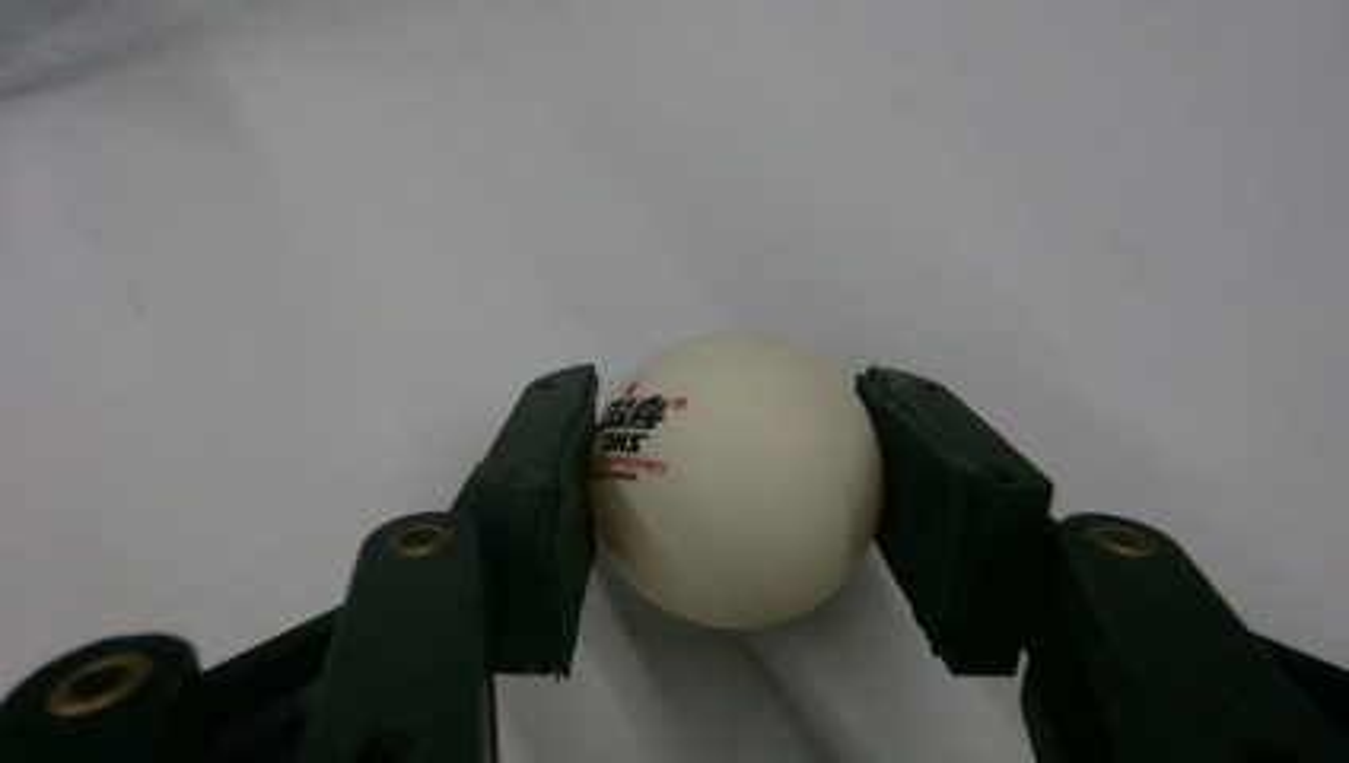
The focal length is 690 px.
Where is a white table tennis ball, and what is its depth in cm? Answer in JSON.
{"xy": [736, 481], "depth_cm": 6.6}
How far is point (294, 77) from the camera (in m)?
0.15
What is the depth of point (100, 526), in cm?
10.9
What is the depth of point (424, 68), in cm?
15.2
